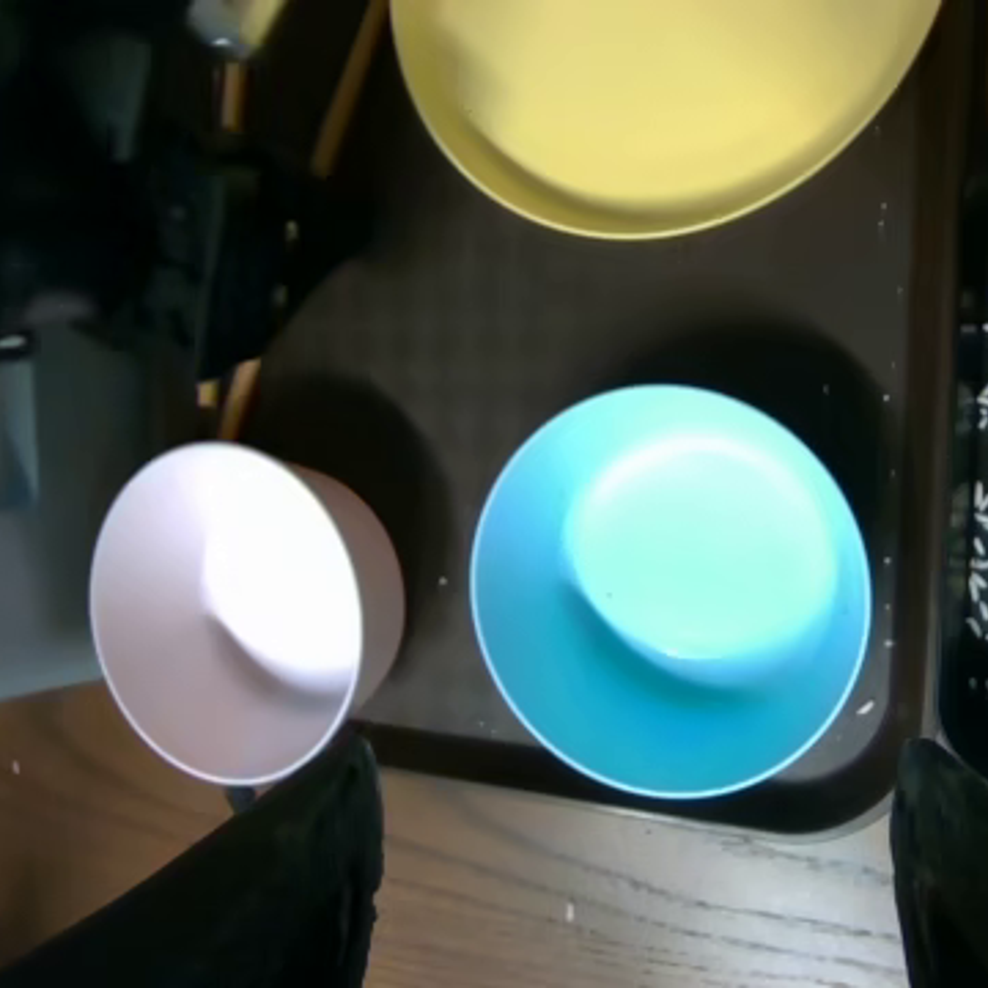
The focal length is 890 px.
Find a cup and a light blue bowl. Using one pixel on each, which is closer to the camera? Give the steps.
Cup: at (245, 572), depth ≈ 35.8 cm
Light blue bowl: at (668, 563), depth ≈ 29.9 cm
Depths: 29.9 < 35.8
Closer: light blue bowl
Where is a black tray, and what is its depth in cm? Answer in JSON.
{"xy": [489, 316], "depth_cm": 32.1}
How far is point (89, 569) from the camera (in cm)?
34.5
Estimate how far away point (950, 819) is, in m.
0.083
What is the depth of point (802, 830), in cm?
29.1
